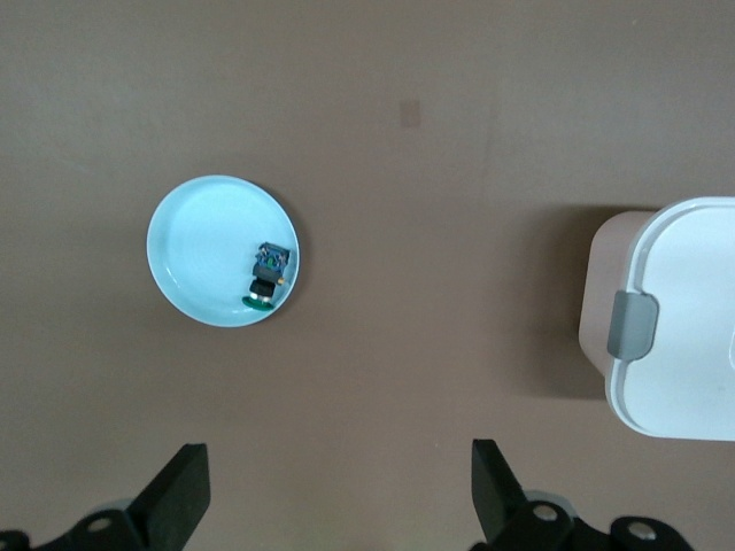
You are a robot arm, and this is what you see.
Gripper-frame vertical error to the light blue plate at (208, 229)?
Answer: up: 9.1 cm
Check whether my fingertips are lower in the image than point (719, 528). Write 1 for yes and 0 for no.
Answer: 0
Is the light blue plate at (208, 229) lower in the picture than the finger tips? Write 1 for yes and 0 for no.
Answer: 0
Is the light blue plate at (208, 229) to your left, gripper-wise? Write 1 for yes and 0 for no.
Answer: 1
